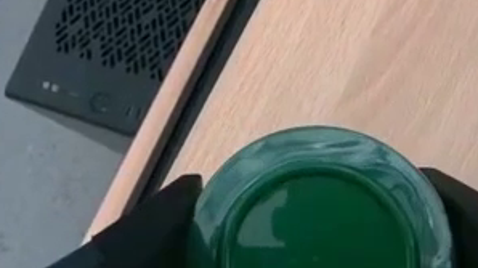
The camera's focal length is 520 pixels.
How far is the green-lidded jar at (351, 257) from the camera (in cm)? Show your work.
True size ≈ 4.1 cm
Opposite edges: (190, 256), (453, 259)
Size in the image = √((453 - 190)² + (259 - 256)²) = 263 px
Depth = focal length × true size / size in the image = 520 × 4.1 / 263 = 8.1 cm
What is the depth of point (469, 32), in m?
0.20
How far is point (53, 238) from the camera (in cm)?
115.1
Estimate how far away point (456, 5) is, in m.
0.20
